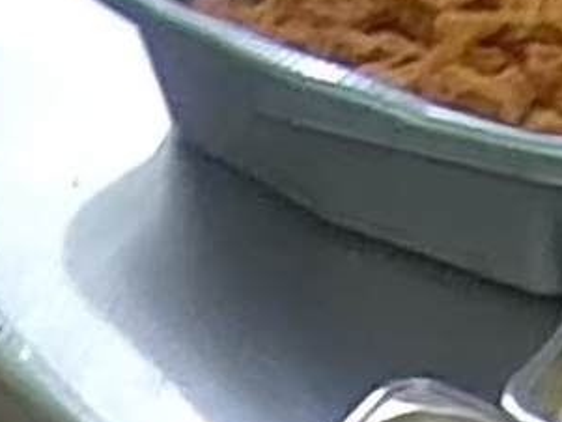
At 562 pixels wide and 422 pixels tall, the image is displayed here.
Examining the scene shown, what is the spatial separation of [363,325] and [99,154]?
57.6cm

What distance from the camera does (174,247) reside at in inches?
41.86

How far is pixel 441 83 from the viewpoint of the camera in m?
1.020

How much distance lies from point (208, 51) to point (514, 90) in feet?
0.777

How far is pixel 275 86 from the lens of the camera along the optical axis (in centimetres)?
90.9

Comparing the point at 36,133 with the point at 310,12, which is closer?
the point at 310,12

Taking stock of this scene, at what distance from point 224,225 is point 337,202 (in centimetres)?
12.5

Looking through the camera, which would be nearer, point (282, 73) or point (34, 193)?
point (282, 73)

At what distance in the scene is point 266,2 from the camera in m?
1.158

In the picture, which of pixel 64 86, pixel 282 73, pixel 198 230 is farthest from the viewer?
pixel 64 86

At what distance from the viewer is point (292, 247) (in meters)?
1.073

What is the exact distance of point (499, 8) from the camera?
112.7 centimetres

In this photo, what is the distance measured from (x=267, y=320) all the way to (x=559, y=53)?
0.979 feet

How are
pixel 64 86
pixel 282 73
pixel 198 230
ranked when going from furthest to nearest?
pixel 64 86
pixel 198 230
pixel 282 73

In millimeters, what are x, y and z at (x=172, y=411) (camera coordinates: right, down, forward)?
(-70, 131, 946)

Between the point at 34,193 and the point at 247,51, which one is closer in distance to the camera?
the point at 247,51

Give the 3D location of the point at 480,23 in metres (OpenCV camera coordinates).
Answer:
(0.154, -0.145, 1.101)

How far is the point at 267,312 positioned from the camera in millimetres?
1058

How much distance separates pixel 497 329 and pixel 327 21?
290 millimetres

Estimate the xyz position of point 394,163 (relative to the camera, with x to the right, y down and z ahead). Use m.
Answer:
(0.073, -0.030, 0.912)

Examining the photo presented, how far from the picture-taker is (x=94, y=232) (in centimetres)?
103.1

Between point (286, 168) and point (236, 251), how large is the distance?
0.104 m

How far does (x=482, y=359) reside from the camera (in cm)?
101.9
